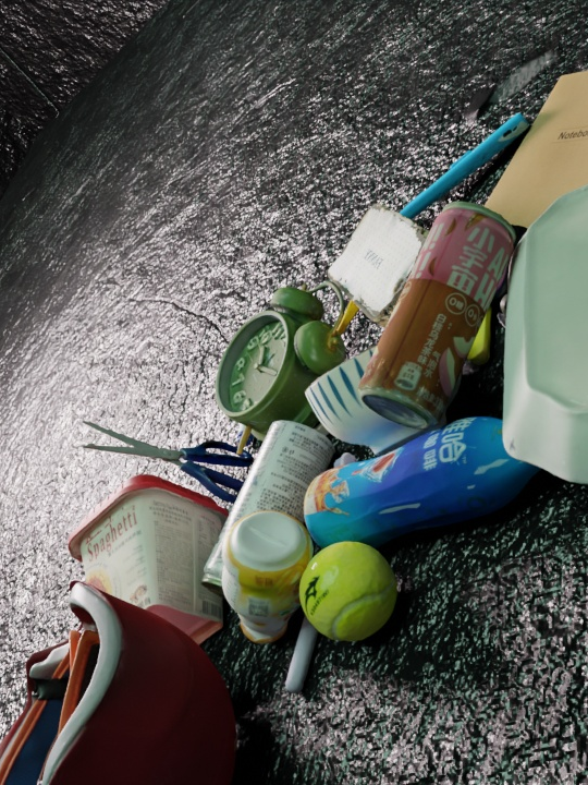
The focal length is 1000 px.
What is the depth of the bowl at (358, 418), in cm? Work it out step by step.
Edge pixels: (337, 366), (383, 452)
Physical size ≈ 7.2 cm
Size in pixels = √((383 − 337)² + (452 − 366)²) = 98 px
Distance from the camera = focal length × physical size ÷ size in pixels = 1000 × 7.2 ÷ 98 = 73.5 cm
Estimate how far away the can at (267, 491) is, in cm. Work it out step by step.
Edge pixels: (296, 422), (217, 587)
Physical size ≈ 14.7 cm
Size in pixels = √((296 − 217)² + (587 − 422)²) = 183 px
Distance from the camera = focal length × physical size ÷ size in pixels = 1000 × 14.7 ÷ 183 = 80.3 cm
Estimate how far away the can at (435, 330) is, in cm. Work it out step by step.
Edge pixels: (487, 208), (390, 420)
Physical size ≈ 15.5 cm
Size in pixels = √((487 − 390)² + (420 − 208)²) = 233 px
Distance from the camera = focal length × physical size ÷ size in pixels = 1000 × 15.5 ÷ 233 = 66.5 cm
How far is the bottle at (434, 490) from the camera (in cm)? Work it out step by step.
Edge pixels: (315, 545), (527, 464)
Physical size ≈ 15.0 cm
Size in pixels = √((527 − 315)² + (545 − 464)²) = 227 px
Distance from the camera = focal length × physical size ÷ size in pixels = 1000 × 15.0 ÷ 227 = 66.1 cm
